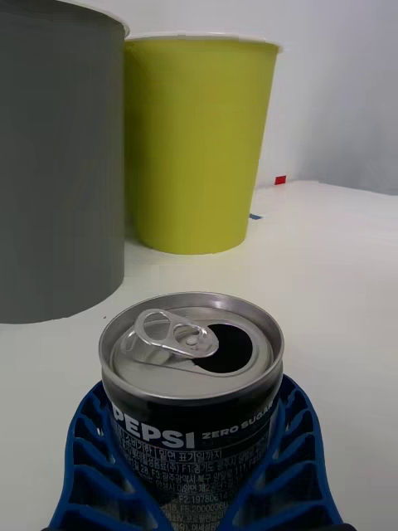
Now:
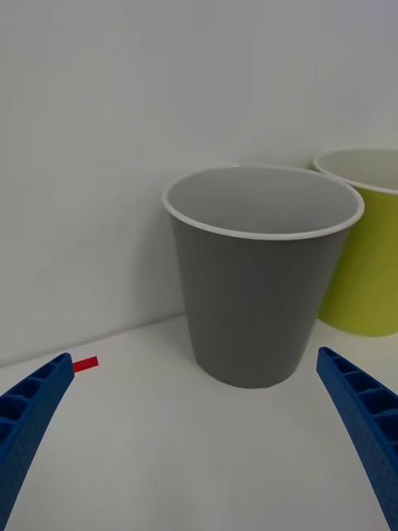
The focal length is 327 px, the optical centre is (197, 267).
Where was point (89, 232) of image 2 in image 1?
out of view
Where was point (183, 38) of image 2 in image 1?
out of view
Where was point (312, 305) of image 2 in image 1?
[92, 171]
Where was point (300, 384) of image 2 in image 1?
[116, 306]
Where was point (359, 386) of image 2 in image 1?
on the gripper
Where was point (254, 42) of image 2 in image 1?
out of view
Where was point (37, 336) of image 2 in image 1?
out of view
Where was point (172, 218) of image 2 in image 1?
out of view
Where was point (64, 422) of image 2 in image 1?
out of view
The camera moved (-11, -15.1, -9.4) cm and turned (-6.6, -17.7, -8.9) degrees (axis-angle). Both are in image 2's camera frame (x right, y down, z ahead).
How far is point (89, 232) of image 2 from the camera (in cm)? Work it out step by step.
Match in image 1: out of view, so can't triangulate
Estimated depth ≈ 39.9 cm
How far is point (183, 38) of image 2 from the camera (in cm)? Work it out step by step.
Match in image 1: out of view, so can't triangulate
Estimated depth ≈ 34.0 cm
